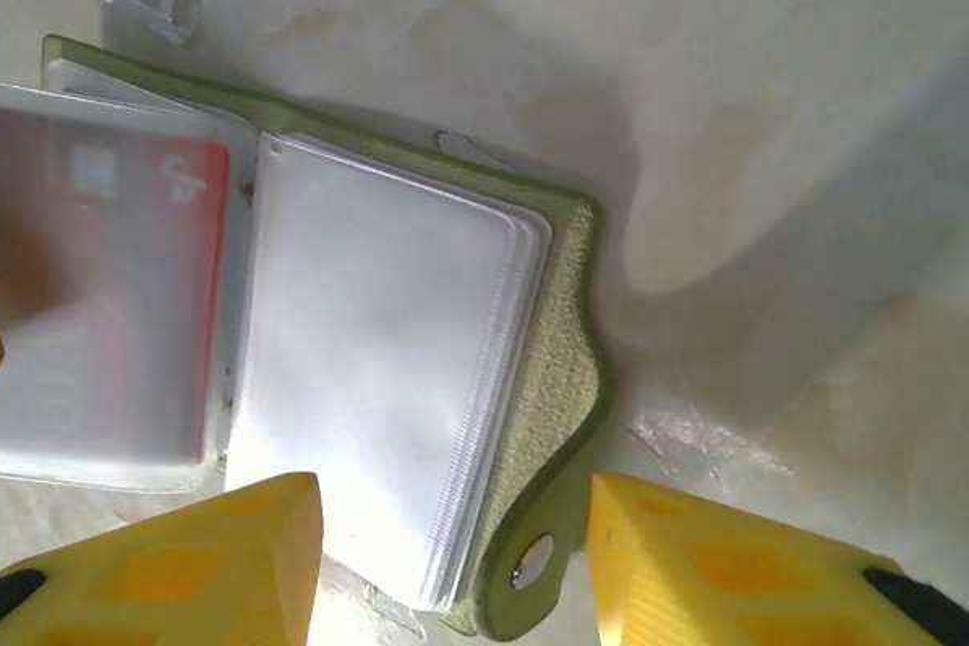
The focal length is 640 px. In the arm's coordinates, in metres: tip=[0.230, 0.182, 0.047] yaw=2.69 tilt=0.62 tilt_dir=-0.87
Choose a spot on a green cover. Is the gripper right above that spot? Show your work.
Green cover: pixel (572, 339)
Going straight down, the gripper lands at: (550, 418)
Gap right in the image ≈ 0.003 m
Gap up in the image ≈ 0.016 m
Image right, in the arm's axes = (cos(yaw), sin(yaw)) = (cos(2.69), sin(2.69)) = (-0.900, 0.436)
Image up, in the arm's axes = (-sin(yaw), cos(yaw)) = (-0.436, -0.900)
Move = gap right * image right + gap up * image up = 0.003 * (-0.900, 0.436) + 0.016 * (-0.436, -0.900) = (-0.010, -0.013) m
Goal = tip + move = (0.230, 0.182) + (-0.010, -0.013) = (0.220, 0.169) m
Length of the move = sqrt((-0.010)^2 + (-0.013)^2) = 0.016 m
Lined up (within 0.02 m)? 0.016 < 0.02, so yes
